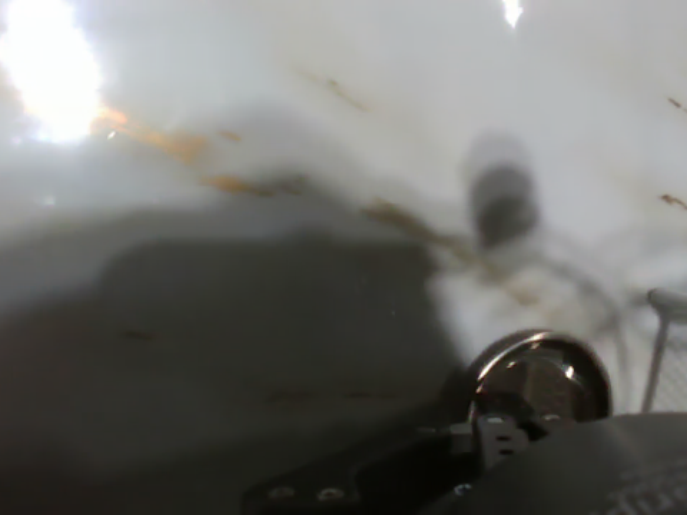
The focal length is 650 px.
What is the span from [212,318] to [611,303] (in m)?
0.14

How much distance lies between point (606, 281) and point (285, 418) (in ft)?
0.40

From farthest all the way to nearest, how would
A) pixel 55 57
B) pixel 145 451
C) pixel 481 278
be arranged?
pixel 481 278 > pixel 145 451 > pixel 55 57

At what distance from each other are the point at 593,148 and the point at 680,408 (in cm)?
11.2

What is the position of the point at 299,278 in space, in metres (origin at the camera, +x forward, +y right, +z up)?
(0.189, -0.013, -0.006)

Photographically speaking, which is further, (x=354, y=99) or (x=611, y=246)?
(x=611, y=246)

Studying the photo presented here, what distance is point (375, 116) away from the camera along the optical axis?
189 millimetres

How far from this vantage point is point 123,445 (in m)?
0.18

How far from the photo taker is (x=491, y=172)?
20.4cm

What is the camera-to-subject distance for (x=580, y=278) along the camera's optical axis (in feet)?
0.73

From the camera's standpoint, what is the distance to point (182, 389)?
0.18 metres

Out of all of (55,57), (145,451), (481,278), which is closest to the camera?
(55,57)

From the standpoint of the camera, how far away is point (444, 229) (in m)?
0.20

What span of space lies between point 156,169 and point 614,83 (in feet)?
0.49

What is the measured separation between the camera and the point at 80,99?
0.540 ft

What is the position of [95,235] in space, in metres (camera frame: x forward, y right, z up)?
(0.170, -0.063, 0.006)

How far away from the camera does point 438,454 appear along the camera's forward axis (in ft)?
0.43

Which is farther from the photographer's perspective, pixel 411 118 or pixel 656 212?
pixel 656 212

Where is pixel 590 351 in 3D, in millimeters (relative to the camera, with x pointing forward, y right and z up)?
(214, 83, -32)

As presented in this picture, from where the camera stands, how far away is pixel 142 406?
18.0 cm

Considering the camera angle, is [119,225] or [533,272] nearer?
[119,225]

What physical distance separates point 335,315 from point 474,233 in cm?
5.2
